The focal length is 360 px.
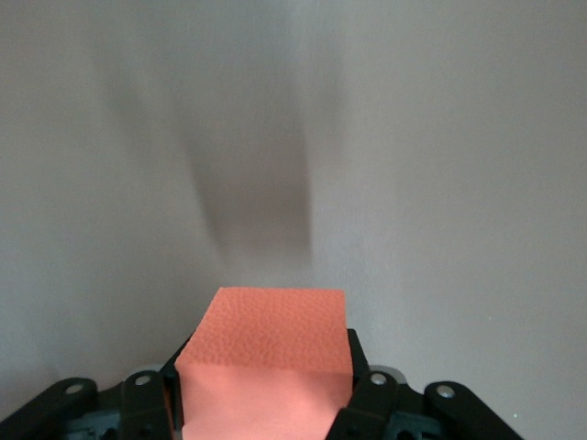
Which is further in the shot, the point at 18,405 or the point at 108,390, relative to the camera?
the point at 18,405

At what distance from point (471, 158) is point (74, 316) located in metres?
0.307

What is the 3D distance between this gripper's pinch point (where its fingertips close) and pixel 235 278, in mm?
102

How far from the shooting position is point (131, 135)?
22.6 cm

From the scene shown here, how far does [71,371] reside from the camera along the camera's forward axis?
0.285 meters

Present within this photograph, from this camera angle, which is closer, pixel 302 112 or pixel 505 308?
pixel 302 112

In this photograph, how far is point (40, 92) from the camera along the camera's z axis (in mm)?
217

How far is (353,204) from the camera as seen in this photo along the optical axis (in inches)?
9.44

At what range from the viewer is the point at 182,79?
0.215 meters

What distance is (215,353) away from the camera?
0.122 metres

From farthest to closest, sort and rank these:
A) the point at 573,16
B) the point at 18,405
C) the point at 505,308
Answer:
the point at 18,405 → the point at 505,308 → the point at 573,16

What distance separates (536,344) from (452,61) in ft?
0.727

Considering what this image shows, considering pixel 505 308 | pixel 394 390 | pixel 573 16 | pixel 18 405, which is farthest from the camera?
pixel 18 405

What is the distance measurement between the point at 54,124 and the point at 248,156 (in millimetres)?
124

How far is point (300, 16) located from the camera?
20.4cm

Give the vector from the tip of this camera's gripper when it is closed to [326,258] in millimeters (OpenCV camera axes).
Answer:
(32, -38, 87)

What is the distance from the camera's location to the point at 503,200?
0.238 meters

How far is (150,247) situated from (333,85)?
0.165m

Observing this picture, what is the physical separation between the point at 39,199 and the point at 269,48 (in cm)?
18.3

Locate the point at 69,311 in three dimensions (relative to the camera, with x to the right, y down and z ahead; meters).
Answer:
(-0.172, 0.066, 0.267)

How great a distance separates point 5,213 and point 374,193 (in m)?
0.252

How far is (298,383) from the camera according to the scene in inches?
4.56

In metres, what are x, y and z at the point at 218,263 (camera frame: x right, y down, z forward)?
(-0.055, 0.028, 0.254)

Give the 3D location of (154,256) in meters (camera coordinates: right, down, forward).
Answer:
(-0.101, 0.023, 0.252)

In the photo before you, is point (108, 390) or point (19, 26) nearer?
point (108, 390)

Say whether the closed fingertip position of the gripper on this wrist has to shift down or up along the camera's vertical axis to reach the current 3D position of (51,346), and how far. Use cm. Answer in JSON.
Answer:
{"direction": "down", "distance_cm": 3.4}

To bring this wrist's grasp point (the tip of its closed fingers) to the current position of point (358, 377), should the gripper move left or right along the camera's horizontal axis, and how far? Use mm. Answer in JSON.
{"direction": "right", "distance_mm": 31}
